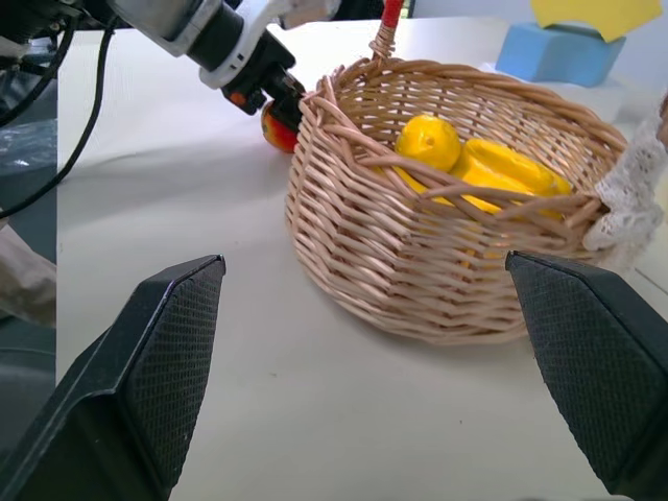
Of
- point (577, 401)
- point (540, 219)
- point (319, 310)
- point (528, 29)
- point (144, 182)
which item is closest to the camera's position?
point (577, 401)

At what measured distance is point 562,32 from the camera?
0.49 metres

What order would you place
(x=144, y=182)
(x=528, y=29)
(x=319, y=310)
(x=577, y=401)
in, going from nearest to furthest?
(x=577, y=401), (x=319, y=310), (x=144, y=182), (x=528, y=29)

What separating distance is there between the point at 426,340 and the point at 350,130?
114mm

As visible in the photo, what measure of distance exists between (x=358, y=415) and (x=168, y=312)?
0.14 metres

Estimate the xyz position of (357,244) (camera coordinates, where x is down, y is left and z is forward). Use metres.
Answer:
(-0.002, -0.014, 0.202)

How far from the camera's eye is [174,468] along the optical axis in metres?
0.07

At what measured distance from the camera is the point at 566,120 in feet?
0.92

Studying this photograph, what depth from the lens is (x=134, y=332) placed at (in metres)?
0.06

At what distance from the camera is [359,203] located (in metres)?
0.19

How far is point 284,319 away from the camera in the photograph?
0.734 ft

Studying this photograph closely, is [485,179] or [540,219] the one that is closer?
[540,219]

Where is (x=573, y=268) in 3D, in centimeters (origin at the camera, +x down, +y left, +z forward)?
(0.4, -4.8, 8.0)

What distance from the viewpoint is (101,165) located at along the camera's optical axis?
1.076ft

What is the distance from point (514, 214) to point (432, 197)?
0.03m

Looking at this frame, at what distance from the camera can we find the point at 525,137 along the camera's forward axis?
0.996 ft

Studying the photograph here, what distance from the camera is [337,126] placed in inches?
7.63

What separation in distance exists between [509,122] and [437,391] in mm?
214

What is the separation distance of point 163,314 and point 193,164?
0.967ft

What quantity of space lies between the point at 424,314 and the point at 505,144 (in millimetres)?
181

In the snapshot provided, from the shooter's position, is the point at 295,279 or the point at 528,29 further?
the point at 528,29

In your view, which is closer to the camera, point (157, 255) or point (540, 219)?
point (540, 219)

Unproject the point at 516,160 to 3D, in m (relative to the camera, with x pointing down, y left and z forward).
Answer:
(-0.059, -0.124, 0.273)
